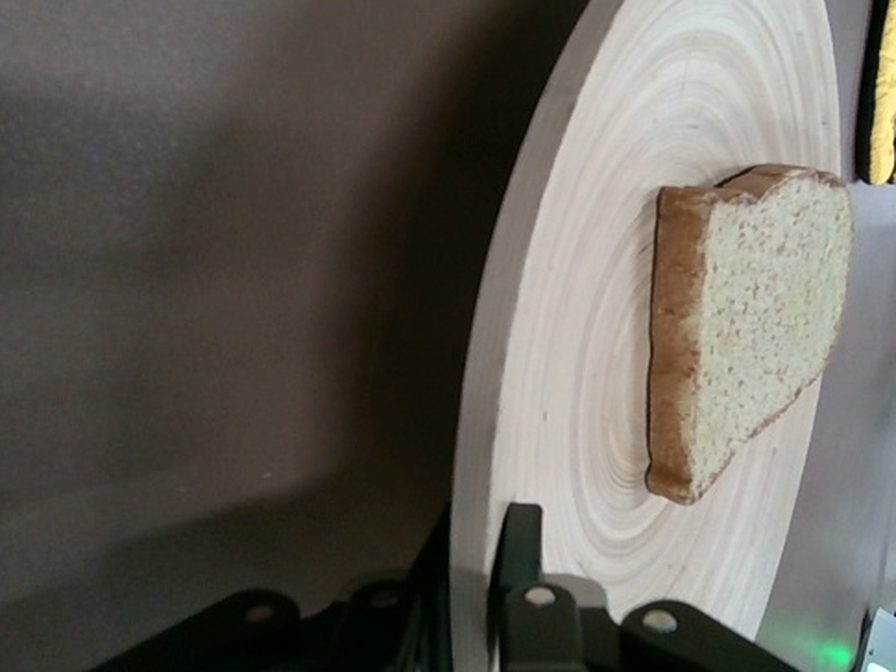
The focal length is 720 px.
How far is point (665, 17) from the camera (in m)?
0.202
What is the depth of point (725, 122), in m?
0.265
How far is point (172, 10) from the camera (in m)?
0.116
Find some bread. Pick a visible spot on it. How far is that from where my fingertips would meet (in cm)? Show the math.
Where the fingertips would meet: at (485, 572), depth: about 16.4 cm
Bread: at (752, 252), depth: about 26.5 cm
Forward = object depth - fingertip depth = 26.5 - 16.4 = 10.1 cm
Right of the fingertips: about 9.3 cm
Down from the fingertips: about -8.1 cm
Distance = sqrt(forward^2 + right^2 + down^2) = sqrt(10.1^2 + 9.3^2 + (-8.1)^2) = 15.9 cm
